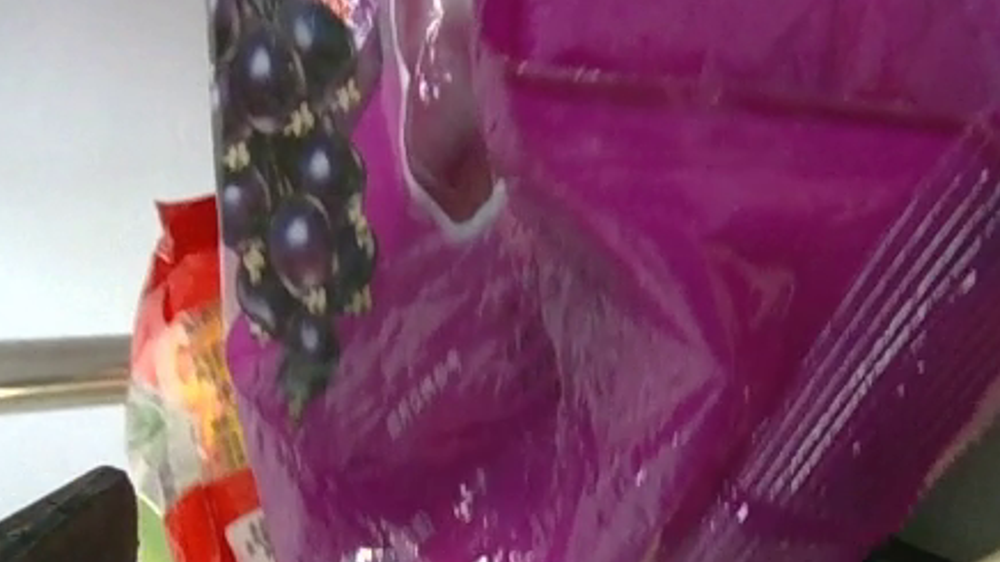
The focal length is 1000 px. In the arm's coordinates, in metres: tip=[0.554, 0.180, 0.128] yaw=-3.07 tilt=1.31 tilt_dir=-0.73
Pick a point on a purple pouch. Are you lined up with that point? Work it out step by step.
Purple pouch: pixel (643, 230)
Spot straight below the gripper: (429, 485)
Offset right in the picture ≈ 0.074 m
Offset up in the picture ≈ 0.036 m
Picture right, in the arm's axes = (cos(yaw), sin(yaw)) = (cos(-3.07), sin(-3.07)) = (-0.997, -0.072)
Picture up, in the arm's axes = (-sin(yaw), cos(yaw)) = (0.072, -0.997)
Move = offset right × picture right + offset up × picture up = 0.074 × (-0.997, -0.072) + 0.036 × (0.072, -0.997) = (-0.071, -0.041) m
New position = tip + move = (0.554, 0.180) + (-0.071, -0.041) = (0.483, 0.139) m
Distance to move = √((-0.071)² + (-0.041)²) = 0.082 m
Lined up (within 0.02 m)? 0.082 ≥ 0.02, so no
